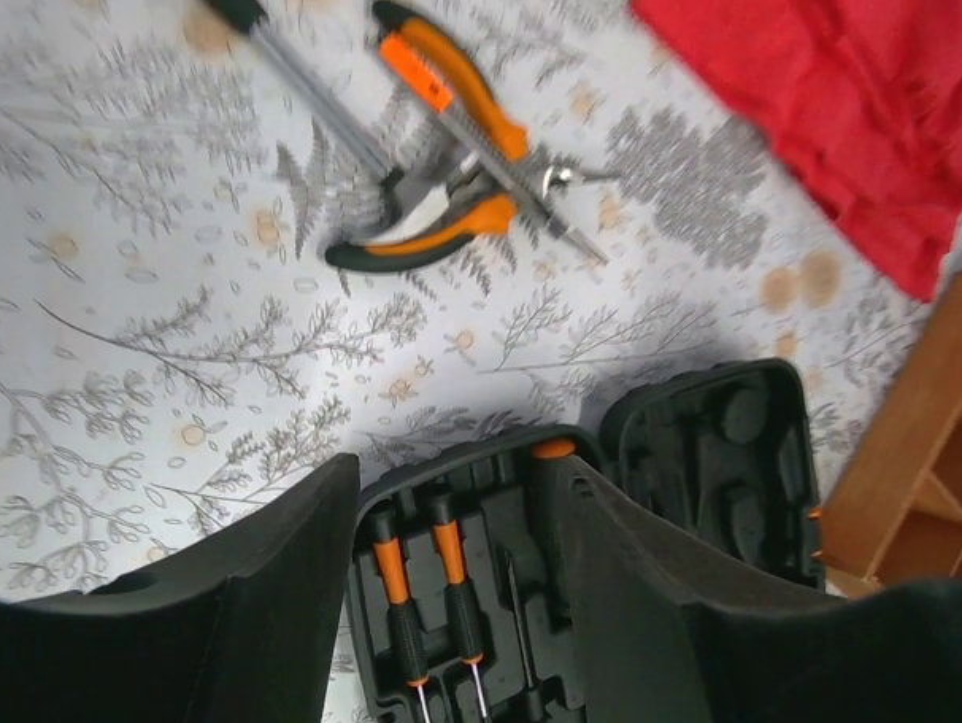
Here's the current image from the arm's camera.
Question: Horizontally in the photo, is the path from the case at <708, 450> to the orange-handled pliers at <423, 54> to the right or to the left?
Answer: Left.

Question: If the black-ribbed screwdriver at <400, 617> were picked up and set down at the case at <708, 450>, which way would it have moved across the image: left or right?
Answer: Right.

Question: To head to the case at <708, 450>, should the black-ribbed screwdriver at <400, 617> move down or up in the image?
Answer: Up.

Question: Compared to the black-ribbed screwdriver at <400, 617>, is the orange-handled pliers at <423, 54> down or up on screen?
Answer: Up.

